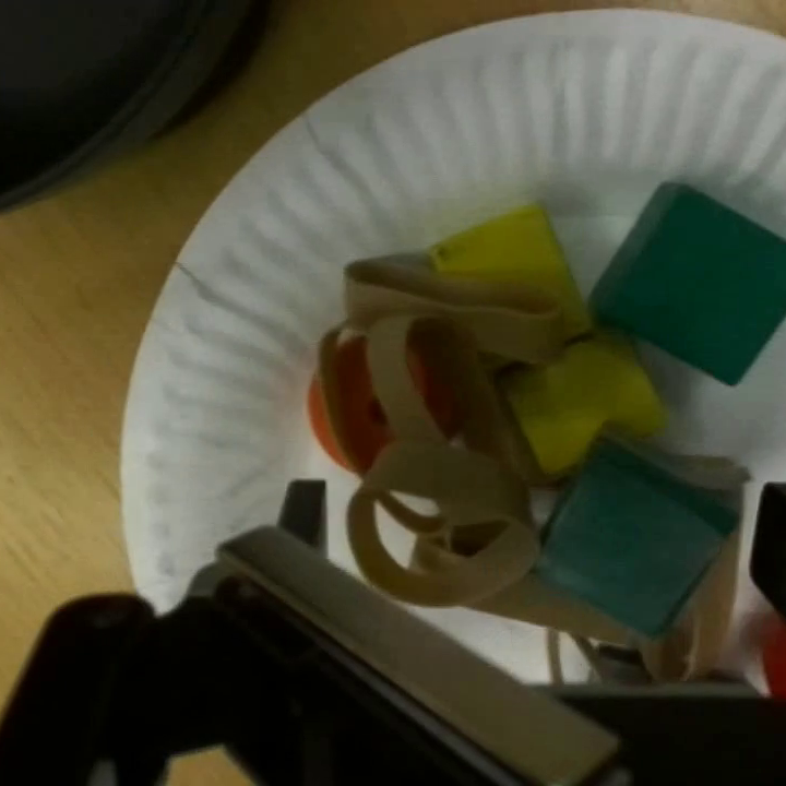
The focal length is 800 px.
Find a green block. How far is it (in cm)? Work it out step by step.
Location: (706, 288)
Edges: (664, 352), (743, 215)
Span in the image = √((743 - 664)² + (352 - 215)²) = 158 px
Real span ≈ 3.2 cm
Depth = focal length × real span / span in the image = 800 × 3.2 / 158 = 16.2 cm
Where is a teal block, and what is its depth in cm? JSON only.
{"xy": [640, 538], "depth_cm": 16.5}
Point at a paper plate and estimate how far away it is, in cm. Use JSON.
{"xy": [630, 99], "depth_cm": 18.2}
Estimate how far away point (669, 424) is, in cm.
19.9
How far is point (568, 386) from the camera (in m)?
0.184
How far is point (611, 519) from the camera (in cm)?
16.5
